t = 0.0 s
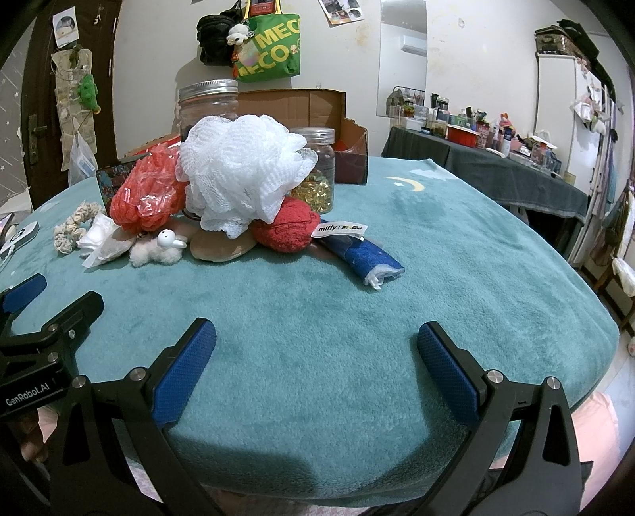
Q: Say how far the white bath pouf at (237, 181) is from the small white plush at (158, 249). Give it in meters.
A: 0.080m
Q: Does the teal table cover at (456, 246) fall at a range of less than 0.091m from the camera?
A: no
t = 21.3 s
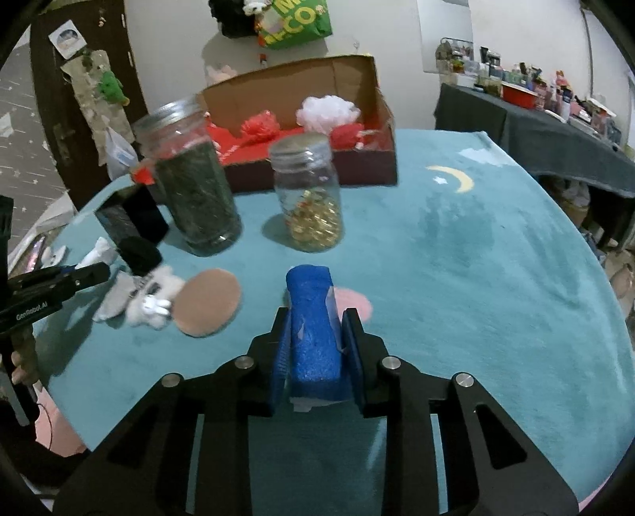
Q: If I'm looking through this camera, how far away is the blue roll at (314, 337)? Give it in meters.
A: 0.102m
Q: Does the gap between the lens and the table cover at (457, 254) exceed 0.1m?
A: yes
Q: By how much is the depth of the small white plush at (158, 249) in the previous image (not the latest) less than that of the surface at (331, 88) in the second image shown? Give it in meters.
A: 0.231m
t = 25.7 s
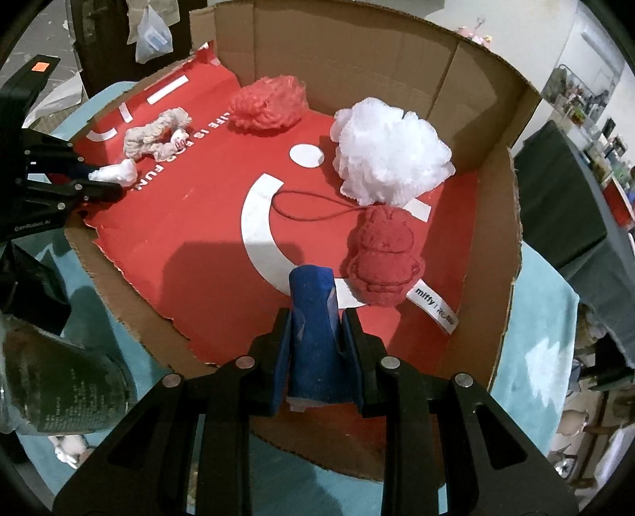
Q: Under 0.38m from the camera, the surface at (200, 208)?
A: yes
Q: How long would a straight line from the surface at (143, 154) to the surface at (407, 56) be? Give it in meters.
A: 0.268m
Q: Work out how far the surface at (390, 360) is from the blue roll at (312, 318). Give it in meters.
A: 0.046m
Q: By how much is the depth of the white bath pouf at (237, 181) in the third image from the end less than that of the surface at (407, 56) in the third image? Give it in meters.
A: 0.025m
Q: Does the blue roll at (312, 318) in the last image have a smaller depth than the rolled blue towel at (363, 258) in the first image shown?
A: yes
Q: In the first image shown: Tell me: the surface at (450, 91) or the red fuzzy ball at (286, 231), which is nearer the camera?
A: the red fuzzy ball at (286, 231)
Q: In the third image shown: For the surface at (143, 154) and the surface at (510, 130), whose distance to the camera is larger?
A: the surface at (143, 154)
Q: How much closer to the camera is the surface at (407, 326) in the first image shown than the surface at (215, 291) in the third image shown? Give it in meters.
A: 0.030m
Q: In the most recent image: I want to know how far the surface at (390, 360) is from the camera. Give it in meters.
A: 0.076m
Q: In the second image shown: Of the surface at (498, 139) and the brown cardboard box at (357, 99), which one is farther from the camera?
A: the surface at (498, 139)
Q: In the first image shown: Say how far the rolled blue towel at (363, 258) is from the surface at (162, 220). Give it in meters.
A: 0.142m
